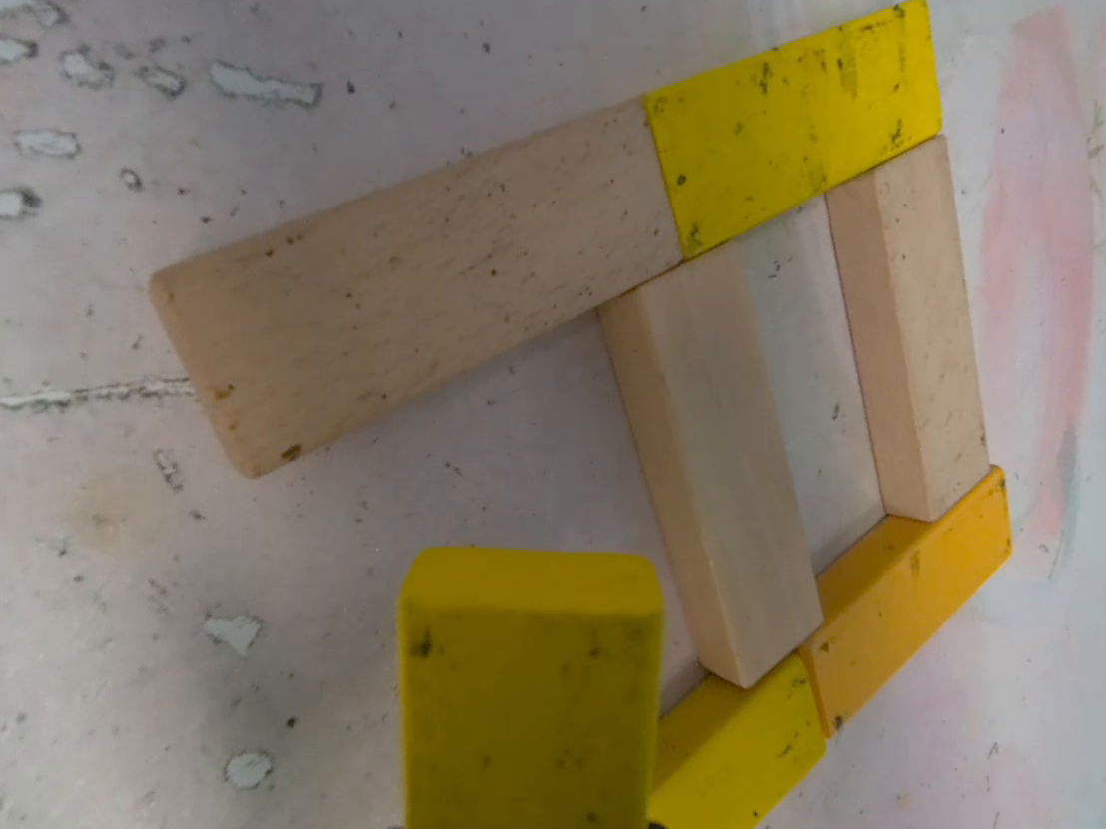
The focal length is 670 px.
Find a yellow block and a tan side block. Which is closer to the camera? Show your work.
Yellow block: at (526, 633), depth ~ 7.3 cm
Tan side block: at (339, 314), depth ~ 10.1 cm
Depths: 7.3 < 10.1
Closer to the camera: yellow block
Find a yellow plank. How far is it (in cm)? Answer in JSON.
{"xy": [739, 742], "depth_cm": 15.5}
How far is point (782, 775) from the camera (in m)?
0.163
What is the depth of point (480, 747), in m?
0.075
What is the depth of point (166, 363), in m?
0.103
